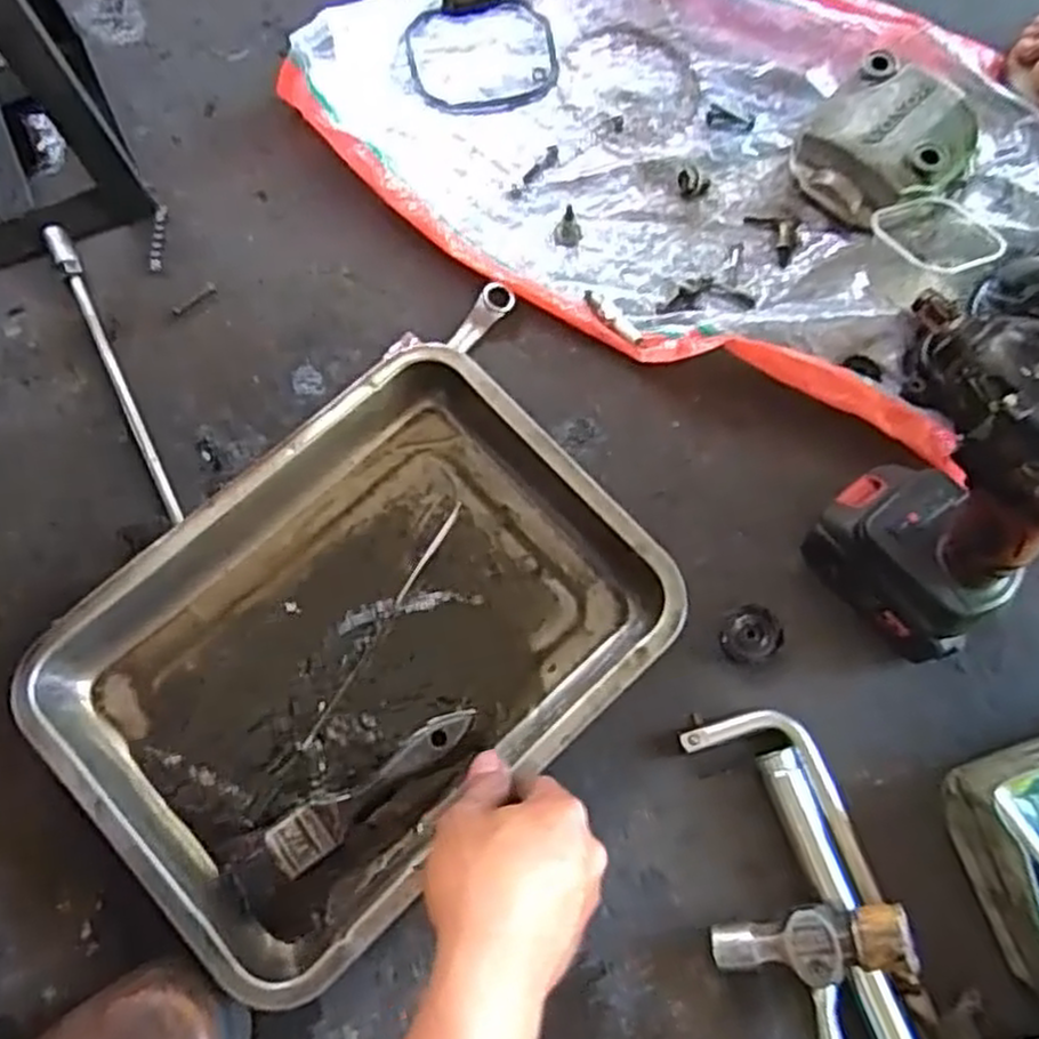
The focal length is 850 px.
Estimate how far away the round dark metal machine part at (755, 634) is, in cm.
55.5
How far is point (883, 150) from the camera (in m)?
0.634
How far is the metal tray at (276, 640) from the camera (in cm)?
53.7
